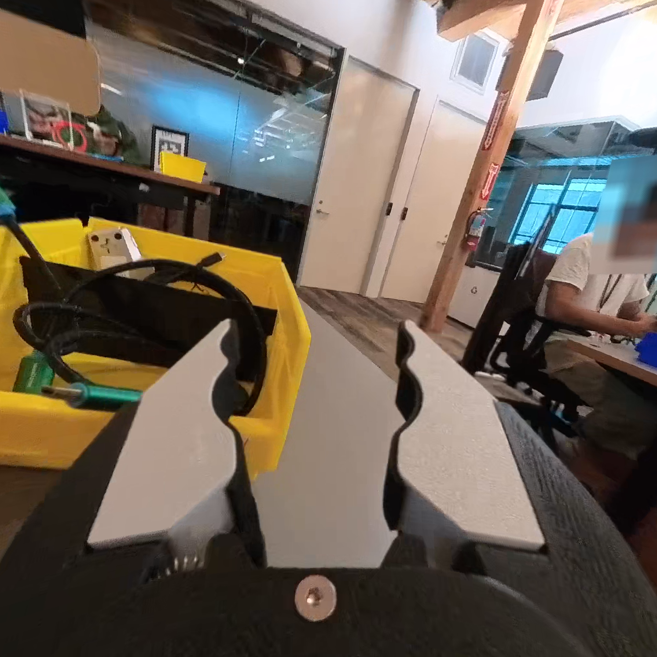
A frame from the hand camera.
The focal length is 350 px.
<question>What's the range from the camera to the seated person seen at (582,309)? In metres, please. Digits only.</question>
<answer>1.54</answer>
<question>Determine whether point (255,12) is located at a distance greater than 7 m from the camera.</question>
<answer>nope</answer>
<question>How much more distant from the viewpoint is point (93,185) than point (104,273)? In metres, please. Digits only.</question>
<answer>1.20</answer>
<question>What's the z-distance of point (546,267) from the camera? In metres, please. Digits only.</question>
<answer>1.70</answer>
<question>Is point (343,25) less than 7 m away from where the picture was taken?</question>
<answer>yep</answer>
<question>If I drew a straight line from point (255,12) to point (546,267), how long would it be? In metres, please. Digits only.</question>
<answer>3.47</answer>
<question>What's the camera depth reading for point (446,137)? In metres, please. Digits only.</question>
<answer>4.51</answer>
